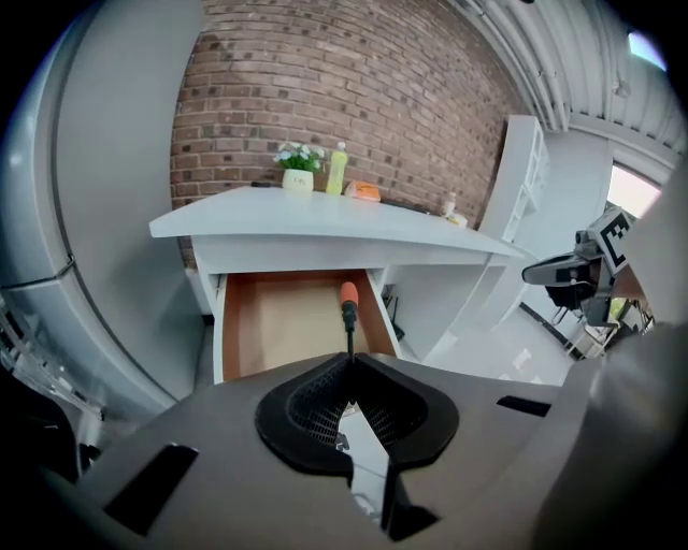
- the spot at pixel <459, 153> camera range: 836 millimetres.
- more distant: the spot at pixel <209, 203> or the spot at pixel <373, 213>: The spot at pixel <373, 213>.
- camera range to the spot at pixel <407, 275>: 947 millimetres.
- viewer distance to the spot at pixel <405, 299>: 967 millimetres.
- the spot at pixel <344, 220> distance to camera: 202 millimetres.
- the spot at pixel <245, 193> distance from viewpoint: 328 millimetres.
